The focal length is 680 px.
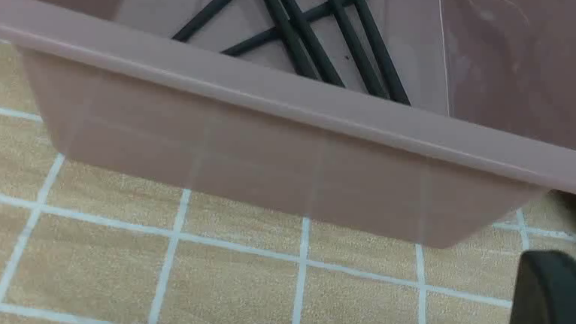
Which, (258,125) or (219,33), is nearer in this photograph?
(258,125)

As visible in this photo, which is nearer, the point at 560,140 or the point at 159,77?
the point at 159,77

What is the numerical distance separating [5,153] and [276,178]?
0.326 ft

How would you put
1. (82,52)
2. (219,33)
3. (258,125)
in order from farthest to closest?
1. (219,33)
2. (258,125)
3. (82,52)

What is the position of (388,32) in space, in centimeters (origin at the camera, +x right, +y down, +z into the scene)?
(5.5, -7.0, 36.4)

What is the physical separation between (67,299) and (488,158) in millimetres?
139

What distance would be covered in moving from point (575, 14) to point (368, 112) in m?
0.13

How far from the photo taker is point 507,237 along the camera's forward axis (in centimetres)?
29.2

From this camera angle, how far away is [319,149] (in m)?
0.21

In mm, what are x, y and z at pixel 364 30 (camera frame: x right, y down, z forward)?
(41, -70, 357)

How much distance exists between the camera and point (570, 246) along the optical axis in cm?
29.9

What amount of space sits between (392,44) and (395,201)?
5.60 inches

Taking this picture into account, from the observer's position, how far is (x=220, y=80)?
0.18m

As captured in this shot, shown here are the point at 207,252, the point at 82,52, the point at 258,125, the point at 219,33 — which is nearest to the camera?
the point at 82,52

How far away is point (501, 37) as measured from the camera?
32.5 centimetres

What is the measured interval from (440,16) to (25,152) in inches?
9.52

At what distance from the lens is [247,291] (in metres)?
0.24

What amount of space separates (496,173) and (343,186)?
6.0cm

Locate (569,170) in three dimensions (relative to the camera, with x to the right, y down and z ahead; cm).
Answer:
(8.2, 0.2, 19.5)

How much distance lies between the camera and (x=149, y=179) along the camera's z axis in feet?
0.85

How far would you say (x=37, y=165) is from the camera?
0.826ft

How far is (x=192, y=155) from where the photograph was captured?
0.769 ft
